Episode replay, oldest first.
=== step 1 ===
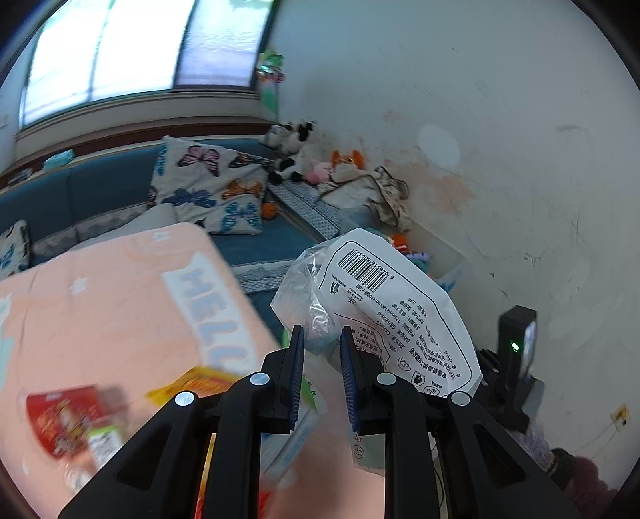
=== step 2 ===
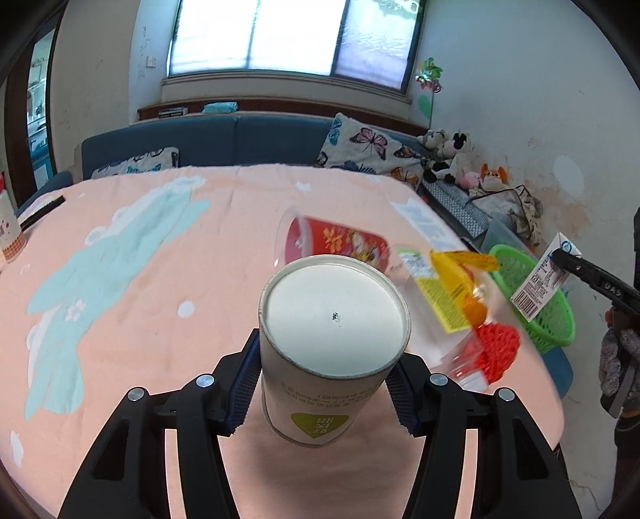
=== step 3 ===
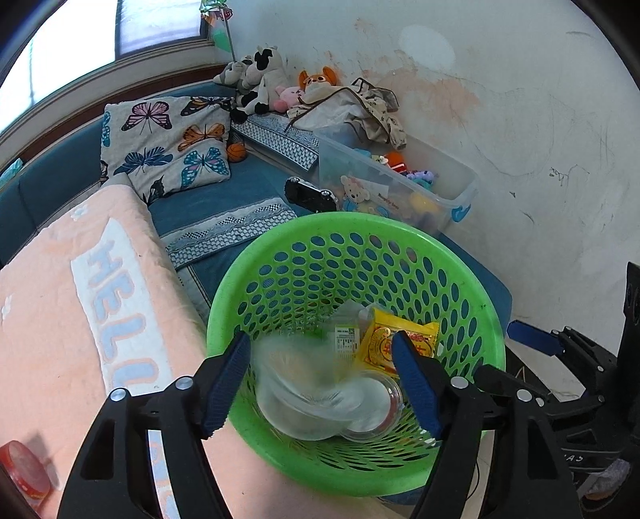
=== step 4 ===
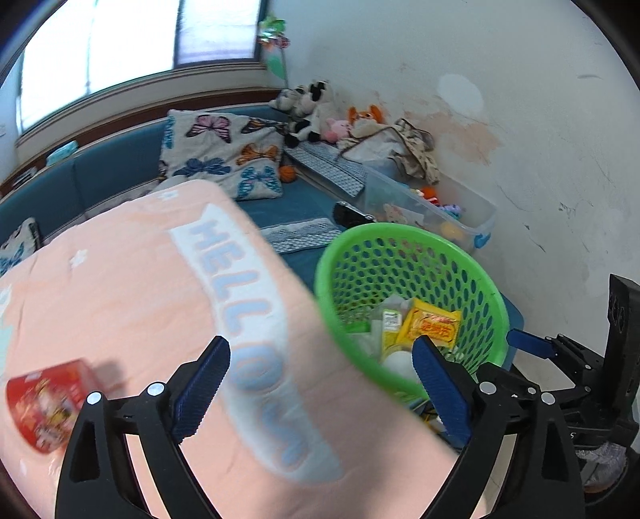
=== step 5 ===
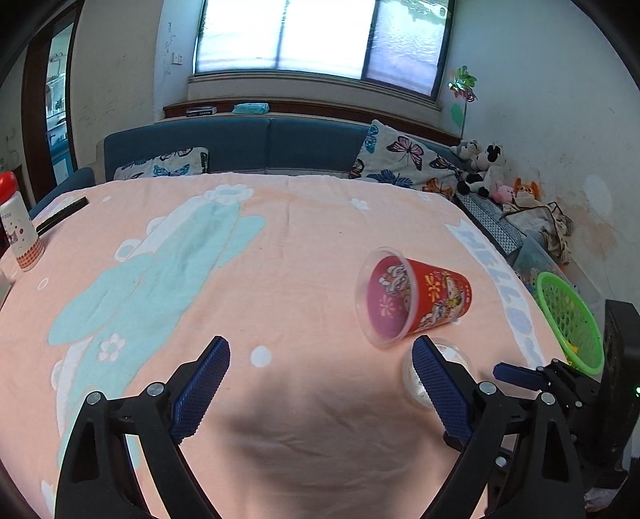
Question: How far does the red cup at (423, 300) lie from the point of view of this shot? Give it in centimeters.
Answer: About 19.2 cm

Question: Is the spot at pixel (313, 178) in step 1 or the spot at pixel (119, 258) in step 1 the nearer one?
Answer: The spot at pixel (119, 258) in step 1

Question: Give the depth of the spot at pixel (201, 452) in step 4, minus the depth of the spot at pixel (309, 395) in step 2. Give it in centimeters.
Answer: 6.2 cm

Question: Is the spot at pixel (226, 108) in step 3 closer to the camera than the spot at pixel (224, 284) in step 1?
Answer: Nope

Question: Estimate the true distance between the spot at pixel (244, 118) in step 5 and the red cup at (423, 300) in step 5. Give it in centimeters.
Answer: About 122.9 cm

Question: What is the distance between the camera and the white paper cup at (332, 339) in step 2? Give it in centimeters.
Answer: About 7.8 cm

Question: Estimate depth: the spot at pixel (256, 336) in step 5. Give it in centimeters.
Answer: About 22.1 cm

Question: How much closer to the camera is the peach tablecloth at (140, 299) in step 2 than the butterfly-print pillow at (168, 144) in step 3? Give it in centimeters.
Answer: 51.4 cm

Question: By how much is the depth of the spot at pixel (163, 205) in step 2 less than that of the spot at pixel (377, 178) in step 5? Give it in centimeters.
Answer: 75.3 cm

